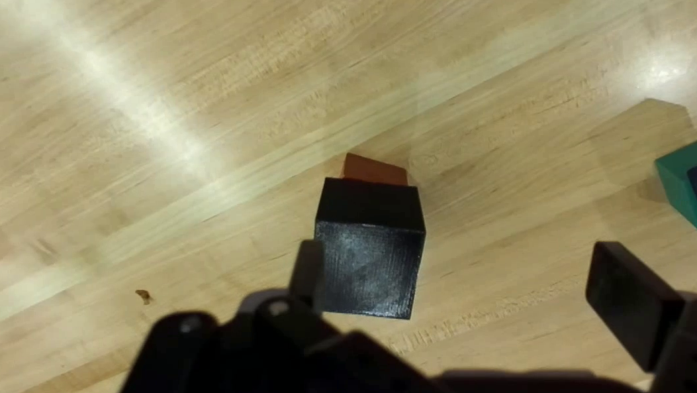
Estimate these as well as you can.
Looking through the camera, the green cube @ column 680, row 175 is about 343 millimeters away.
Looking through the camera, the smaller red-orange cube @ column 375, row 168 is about 378 millimeters away.
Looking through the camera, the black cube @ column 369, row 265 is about 296 millimeters away.
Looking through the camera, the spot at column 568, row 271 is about 421 millimeters away.
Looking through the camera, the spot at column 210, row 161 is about 406 millimeters away.
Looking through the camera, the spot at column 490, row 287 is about 433 millimeters away.
